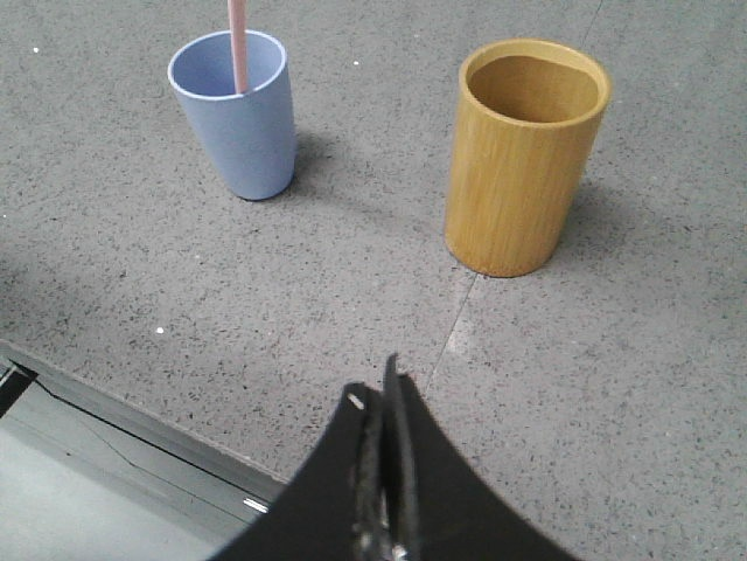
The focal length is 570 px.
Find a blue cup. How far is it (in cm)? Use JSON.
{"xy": [245, 131], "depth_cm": 38.4}
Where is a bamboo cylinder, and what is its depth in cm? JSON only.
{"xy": [532, 94], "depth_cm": 36.2}
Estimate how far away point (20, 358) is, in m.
0.394
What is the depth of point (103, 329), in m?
0.387
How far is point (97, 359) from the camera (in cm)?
37.3
